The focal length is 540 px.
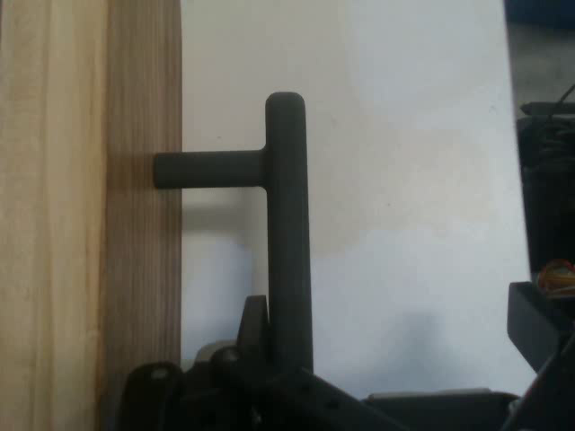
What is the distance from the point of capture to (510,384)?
25.0 cm

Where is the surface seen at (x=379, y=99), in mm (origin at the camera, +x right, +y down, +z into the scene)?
(45, -57, 270)

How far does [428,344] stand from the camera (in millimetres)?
254

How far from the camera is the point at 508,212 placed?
0.855ft

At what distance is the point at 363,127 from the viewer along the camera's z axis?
26.8cm

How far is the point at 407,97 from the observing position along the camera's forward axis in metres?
0.269

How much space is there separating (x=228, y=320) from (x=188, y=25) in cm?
15.0

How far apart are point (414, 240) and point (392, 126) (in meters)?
0.057

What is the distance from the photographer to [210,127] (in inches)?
10.67

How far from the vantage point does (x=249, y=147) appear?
0.269 metres

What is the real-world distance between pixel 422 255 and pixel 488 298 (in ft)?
0.117

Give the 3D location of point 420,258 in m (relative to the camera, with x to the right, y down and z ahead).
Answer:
(0.063, 0.021, 0.259)

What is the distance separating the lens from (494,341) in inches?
9.97

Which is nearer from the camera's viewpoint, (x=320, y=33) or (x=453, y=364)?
(x=453, y=364)

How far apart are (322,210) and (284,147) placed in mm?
100

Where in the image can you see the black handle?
(287, 224)
